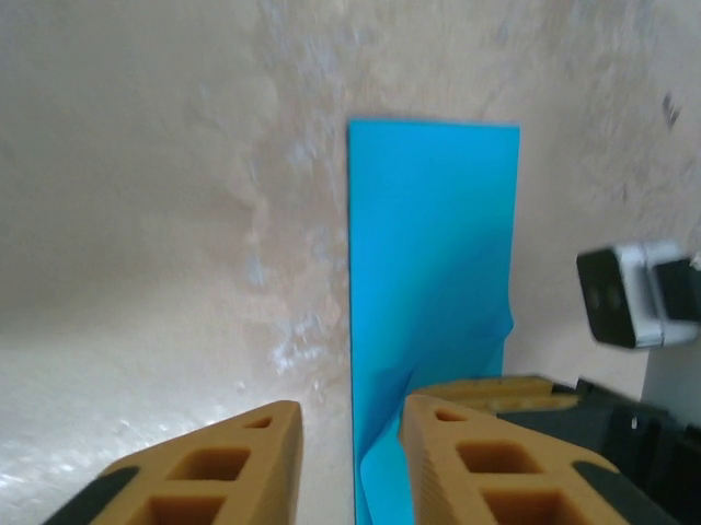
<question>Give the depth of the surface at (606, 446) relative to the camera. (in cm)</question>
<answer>Around 14.0 cm.</answer>
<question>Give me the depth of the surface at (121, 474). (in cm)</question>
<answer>Around 6.3 cm.</answer>
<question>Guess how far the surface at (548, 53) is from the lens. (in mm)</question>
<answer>Around 198 mm.</answer>
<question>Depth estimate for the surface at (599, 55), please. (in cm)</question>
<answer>Around 22.4 cm.</answer>
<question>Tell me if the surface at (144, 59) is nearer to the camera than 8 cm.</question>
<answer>Nope.</answer>
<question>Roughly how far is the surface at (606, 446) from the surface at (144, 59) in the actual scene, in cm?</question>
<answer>Around 18.0 cm.</answer>
